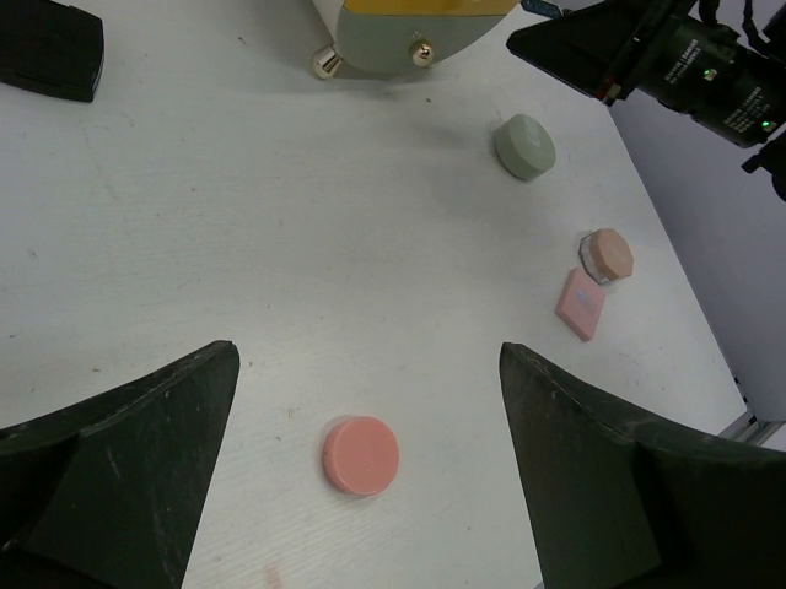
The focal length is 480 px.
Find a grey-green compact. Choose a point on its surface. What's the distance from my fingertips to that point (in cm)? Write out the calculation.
Where the fingertips would meet: at (366, 353), depth ≈ 14.9 cm
Grey-green compact: at (525, 146), depth ≈ 55.2 cm
Forward = object depth - fingertip depth = 55.2 - 14.9 = 40.3 cm
Right of the fingertips ≈ 16.8 cm
Down from the fingertips ≈ -19.2 cm
Distance = sqrt(forward^2 + right^2 + down^2) = sqrt(40.3^2 + 16.8^2 + (-19.2)^2) = 47.7 cm
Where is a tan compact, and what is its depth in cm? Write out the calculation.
Position in the image: (607, 254)
Edge pixels: (594, 231), (616, 279)
Span in the image = sqrt((616 - 594)^2 + (279 - 231)^2) = 53 px
Actual span ≈ 6.3 cm
Distance from the camera = focal length * actual span / span in the image = 480 * 6.3 / 53 = 57.1 cm
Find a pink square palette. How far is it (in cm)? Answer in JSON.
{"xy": [579, 303], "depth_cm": 54.1}
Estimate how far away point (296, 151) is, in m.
0.420
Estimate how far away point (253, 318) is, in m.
0.352
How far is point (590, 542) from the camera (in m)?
0.085
